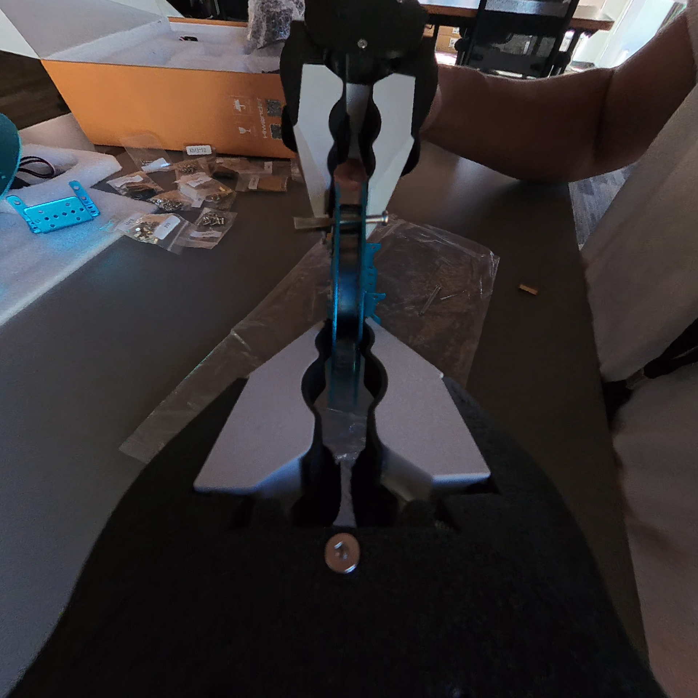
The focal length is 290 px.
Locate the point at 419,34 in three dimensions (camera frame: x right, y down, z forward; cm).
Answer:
(4.2, -18.7, 17.4)

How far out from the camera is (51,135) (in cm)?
41.3

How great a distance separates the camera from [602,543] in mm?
158

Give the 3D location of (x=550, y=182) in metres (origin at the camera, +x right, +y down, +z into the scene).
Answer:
(0.265, -0.219, 0.385)

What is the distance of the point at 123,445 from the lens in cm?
17.5

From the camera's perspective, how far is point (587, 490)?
0.173 meters

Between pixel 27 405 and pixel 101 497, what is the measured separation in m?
0.087

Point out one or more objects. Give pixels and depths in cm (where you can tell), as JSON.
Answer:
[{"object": "orange box", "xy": [170, 109], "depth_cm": 36.1}, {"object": "blue bracket", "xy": [56, 215], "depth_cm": 27.4}, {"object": "dark table", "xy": [113, 340], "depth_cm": 21.8}, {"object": "clear plastic sheet", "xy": [434, 272]}]

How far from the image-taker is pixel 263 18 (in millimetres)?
455

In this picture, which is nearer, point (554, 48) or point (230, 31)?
point (230, 31)

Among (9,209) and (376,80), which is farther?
(9,209)

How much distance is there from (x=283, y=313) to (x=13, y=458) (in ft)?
0.595

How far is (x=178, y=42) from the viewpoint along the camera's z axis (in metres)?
0.489

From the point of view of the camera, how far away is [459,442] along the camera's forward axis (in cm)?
7.4

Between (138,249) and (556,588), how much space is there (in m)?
0.354

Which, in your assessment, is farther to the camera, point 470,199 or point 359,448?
point 470,199

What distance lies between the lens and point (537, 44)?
1.550 metres

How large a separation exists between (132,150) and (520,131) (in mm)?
458
